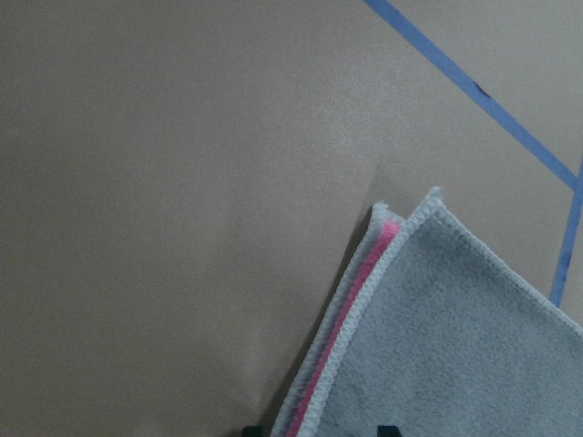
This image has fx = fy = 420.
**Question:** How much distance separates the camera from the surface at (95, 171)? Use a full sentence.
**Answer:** The distance from the camera to the surface at (95, 171) comes out to 0.141 meters.

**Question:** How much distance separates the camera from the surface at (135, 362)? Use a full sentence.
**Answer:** The distance from the camera to the surface at (135, 362) comes out to 0.142 meters.

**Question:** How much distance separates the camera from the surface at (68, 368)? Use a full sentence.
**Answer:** The distance from the camera to the surface at (68, 368) comes out to 0.133 meters.

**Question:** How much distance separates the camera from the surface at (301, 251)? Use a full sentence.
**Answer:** The distance from the camera to the surface at (301, 251) comes out to 0.171 meters.

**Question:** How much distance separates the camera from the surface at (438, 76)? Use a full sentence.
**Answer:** The distance from the camera to the surface at (438, 76) comes out to 0.215 meters.

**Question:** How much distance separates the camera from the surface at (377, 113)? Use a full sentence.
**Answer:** The distance from the camera to the surface at (377, 113) comes out to 0.194 meters.

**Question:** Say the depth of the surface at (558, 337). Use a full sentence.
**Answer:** The distance from the camera to the surface at (558, 337) is 0.227 meters.

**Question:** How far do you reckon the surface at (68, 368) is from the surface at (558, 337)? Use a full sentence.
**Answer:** The actual distance between the surface at (68, 368) and the surface at (558, 337) is close to 0.235 meters.

